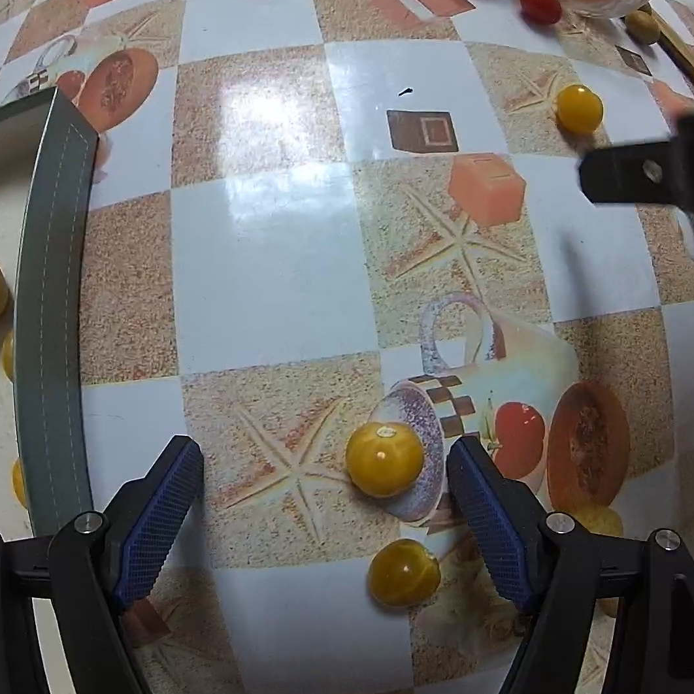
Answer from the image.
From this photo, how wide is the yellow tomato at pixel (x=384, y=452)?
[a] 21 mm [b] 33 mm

a

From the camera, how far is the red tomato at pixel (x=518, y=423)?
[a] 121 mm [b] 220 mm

a

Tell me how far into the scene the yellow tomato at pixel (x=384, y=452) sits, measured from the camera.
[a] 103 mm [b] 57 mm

a

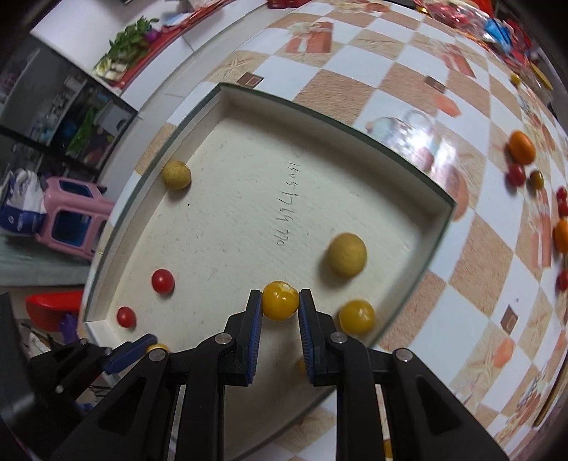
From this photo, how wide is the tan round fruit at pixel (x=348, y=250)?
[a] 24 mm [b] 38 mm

a

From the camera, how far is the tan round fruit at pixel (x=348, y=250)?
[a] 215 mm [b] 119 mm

b

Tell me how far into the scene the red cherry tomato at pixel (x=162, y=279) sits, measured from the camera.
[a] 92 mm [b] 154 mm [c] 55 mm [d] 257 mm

b

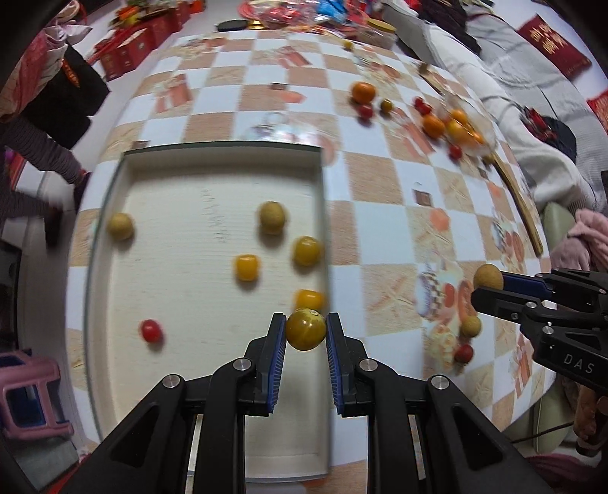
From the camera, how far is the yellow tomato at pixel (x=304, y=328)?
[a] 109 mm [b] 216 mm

a

